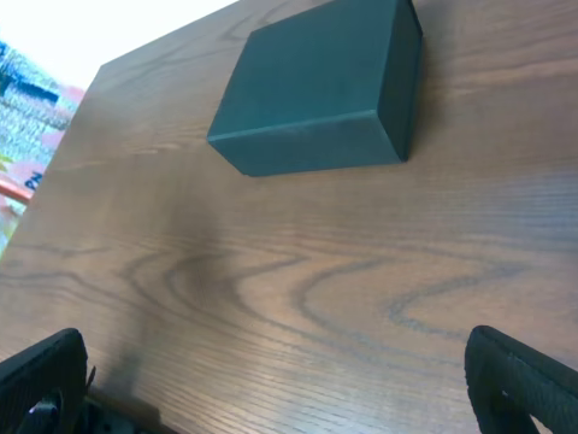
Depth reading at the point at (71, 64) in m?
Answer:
The depth is 1.110 metres.
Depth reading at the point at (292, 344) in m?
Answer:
The depth is 0.378 metres.
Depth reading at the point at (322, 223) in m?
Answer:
The depth is 0.420 metres.
